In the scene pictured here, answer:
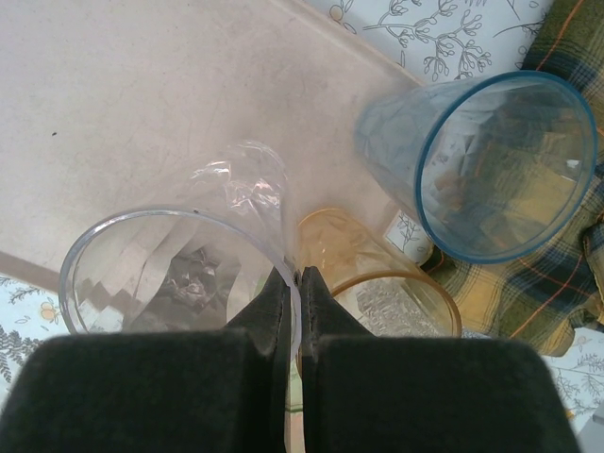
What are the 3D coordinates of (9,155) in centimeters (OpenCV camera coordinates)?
(-20.4, -4.8, 25.5)

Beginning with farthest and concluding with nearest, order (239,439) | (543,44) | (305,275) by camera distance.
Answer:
1. (543,44)
2. (305,275)
3. (239,439)

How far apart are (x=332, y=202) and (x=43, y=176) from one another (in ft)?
0.697

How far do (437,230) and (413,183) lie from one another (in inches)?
1.22

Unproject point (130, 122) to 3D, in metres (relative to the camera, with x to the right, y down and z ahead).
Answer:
(-0.121, -0.072, 0.258)

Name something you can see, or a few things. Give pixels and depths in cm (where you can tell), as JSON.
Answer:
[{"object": "orange glass", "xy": [377, 274]}, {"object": "tray", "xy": [142, 94], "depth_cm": 25.3}, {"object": "clear glass", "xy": [170, 274]}]

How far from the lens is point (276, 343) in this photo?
0.239 ft

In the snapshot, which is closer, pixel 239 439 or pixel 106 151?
pixel 239 439

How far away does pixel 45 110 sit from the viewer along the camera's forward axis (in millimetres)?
249

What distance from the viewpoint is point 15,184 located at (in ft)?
0.860

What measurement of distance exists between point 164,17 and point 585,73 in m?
0.288

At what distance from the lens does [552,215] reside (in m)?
0.173

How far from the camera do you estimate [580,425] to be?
436mm

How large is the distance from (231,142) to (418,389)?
10.20 inches

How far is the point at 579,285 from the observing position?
0.323 metres

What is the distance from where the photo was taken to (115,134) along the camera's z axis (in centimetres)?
26.0

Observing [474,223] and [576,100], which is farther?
[474,223]

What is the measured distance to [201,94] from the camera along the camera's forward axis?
0.847 ft
